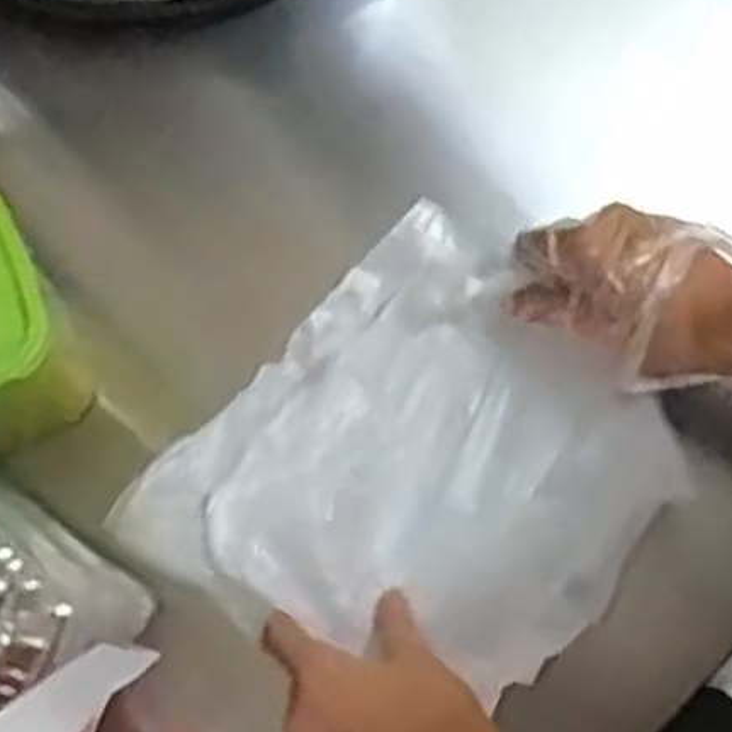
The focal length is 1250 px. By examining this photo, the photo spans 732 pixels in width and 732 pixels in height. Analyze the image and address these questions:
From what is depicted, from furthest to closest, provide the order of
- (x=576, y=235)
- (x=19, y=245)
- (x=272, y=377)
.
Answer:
1. (x=272, y=377)
2. (x=576, y=235)
3. (x=19, y=245)

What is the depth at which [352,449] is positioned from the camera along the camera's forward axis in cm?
66.4

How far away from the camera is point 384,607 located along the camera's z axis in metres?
0.65

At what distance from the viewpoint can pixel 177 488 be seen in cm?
64.3

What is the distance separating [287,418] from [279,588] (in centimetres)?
8.6

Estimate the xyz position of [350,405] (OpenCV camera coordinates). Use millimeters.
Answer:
(-8, 20, 669)

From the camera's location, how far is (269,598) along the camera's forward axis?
0.64 m

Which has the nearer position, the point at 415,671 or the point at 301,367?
the point at 415,671

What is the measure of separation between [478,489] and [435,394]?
2.17 inches

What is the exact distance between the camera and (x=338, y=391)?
2.197 ft

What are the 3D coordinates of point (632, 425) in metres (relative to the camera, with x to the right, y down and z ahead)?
(0.143, 0.032, 0.671)

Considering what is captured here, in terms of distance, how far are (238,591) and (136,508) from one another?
65mm

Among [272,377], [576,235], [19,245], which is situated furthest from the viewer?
[272,377]

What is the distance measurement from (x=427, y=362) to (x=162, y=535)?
0.540 ft

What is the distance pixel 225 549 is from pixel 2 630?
0.12 meters

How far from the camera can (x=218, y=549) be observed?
64.2 cm

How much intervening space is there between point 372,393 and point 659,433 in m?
0.15

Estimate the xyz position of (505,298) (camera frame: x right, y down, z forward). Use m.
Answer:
(0.075, -0.036, 0.667)

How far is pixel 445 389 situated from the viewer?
68.0 cm

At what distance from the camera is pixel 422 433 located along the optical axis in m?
0.67

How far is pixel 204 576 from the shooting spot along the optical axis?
2.095 ft

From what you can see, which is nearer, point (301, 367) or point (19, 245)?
point (19, 245)
